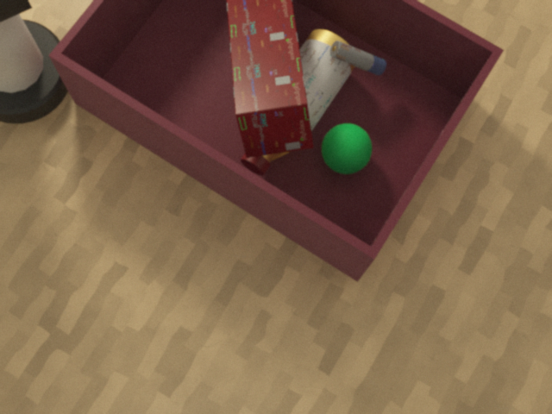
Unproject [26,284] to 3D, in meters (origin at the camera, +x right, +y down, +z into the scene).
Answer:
(-0.268, 0.083, 0.826)

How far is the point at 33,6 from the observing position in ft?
3.00

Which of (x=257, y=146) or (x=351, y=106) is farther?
(x=351, y=106)

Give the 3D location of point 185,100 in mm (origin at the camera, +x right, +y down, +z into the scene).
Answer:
(-104, -123, 886)

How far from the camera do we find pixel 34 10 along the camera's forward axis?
0.91 metres

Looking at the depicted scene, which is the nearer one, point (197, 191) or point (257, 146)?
point (257, 146)

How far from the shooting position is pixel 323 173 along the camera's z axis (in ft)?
2.84

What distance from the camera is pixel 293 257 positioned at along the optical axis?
2.765ft

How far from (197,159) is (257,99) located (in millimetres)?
94

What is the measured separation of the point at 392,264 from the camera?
84.4 cm

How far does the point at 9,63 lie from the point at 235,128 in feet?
0.82

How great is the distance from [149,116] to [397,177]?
0.951 feet

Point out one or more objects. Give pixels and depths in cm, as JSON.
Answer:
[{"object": "box", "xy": [267, 78], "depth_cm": 75.2}, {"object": "battery", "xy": [357, 58], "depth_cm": 83.3}]

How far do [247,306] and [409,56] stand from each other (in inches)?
13.37

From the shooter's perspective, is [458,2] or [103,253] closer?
[103,253]

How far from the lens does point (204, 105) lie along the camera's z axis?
2.903 feet

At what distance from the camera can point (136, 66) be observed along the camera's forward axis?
2.937 feet

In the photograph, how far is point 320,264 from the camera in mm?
842
